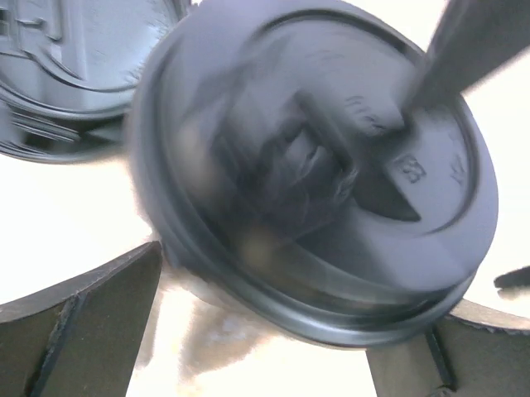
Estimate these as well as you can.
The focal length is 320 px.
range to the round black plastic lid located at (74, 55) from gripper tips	0.11 m.
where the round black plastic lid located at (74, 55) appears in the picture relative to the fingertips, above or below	Above.
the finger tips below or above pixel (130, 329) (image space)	Above.
